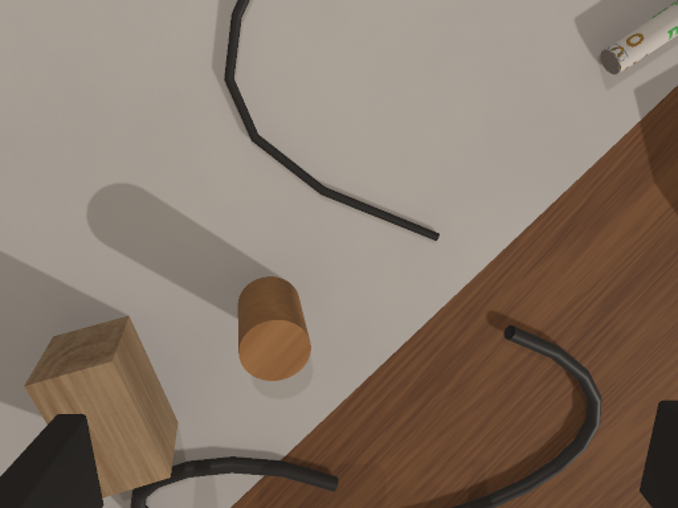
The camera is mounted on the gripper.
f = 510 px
I'd like to know how much farther the spot at x=621, y=187 is than the battery near x=641, y=40 from where the camera is. Give it in cm. Leave out the unit. 3.5
camera to the cylinder near x=272, y=330 distance pls
Give it in cm. Leave out the unit. 17.2
More than 8 centimetres between the camera and the block near x=110, y=400? yes
Find the distance between the cylinder near x=272, y=330 and the spot at x=585, y=102. Give it in cm. Leave out the unit. 14.6
how far away is the spot at x=435, y=97 from the camera in this shot
Give it in cm. Leave out the unit. 18.5
Along the viewing direction, how far away is the spot at x=585, y=102 in cm? Leave out the unit. 19.6
